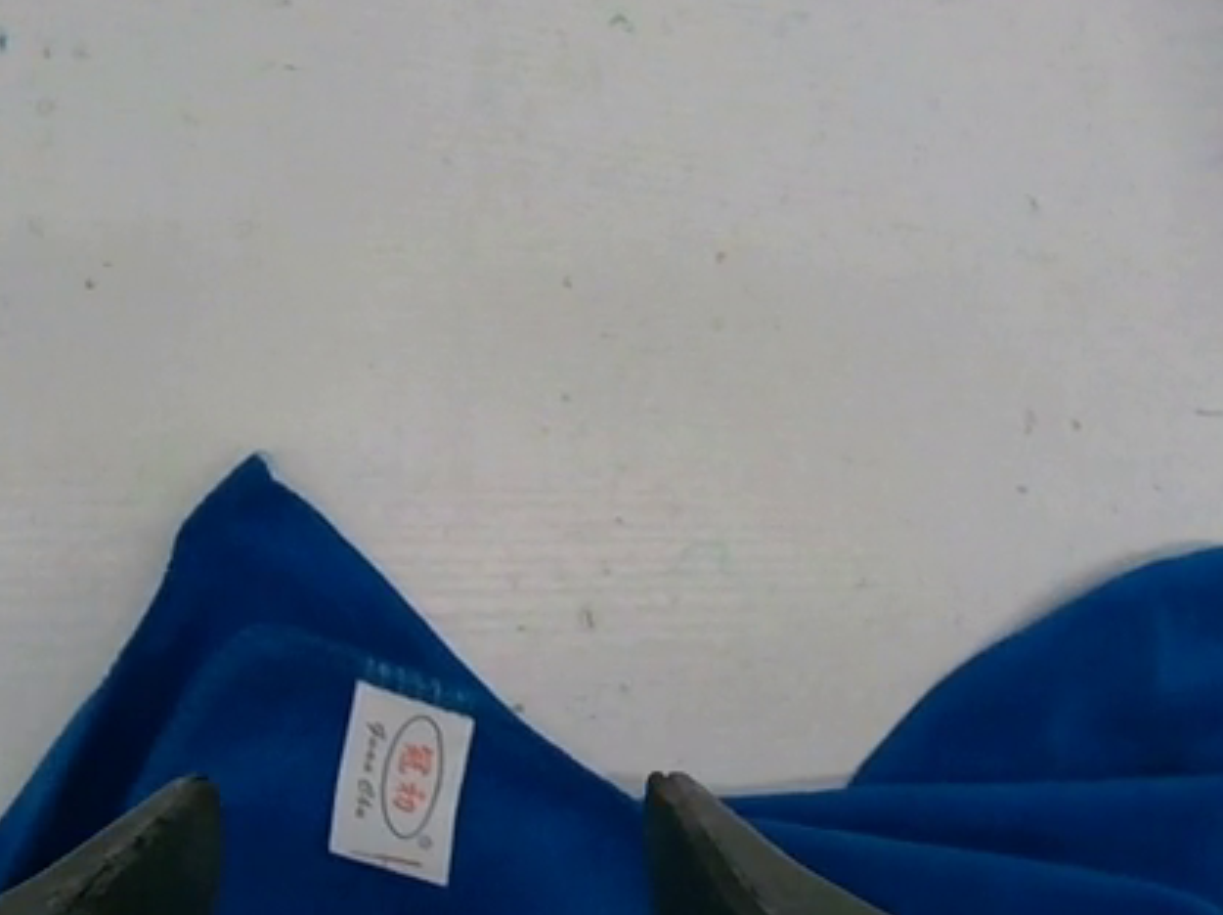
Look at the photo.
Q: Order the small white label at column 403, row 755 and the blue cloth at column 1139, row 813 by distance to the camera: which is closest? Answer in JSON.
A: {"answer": "small white label"}
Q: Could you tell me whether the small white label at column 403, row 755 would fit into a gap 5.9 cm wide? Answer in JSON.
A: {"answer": true}
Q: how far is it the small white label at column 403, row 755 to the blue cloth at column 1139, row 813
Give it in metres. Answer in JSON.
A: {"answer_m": 0.204}
